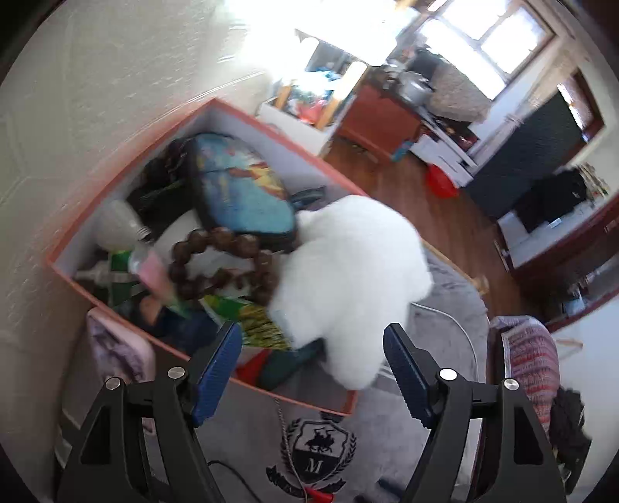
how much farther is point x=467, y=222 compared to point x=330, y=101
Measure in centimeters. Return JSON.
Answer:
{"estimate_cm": 142.6}
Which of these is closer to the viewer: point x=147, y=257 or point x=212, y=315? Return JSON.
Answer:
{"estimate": "point x=147, y=257"}
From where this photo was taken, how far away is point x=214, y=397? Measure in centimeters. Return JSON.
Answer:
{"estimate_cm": 7.4}
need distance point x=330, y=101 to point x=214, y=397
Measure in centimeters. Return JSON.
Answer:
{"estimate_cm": 62.4}
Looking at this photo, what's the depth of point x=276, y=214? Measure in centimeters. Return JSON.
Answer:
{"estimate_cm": 23.3}
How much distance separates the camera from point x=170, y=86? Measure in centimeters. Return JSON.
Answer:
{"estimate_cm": 18.6}
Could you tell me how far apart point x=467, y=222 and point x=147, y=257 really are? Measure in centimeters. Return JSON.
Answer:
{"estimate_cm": 244.9}
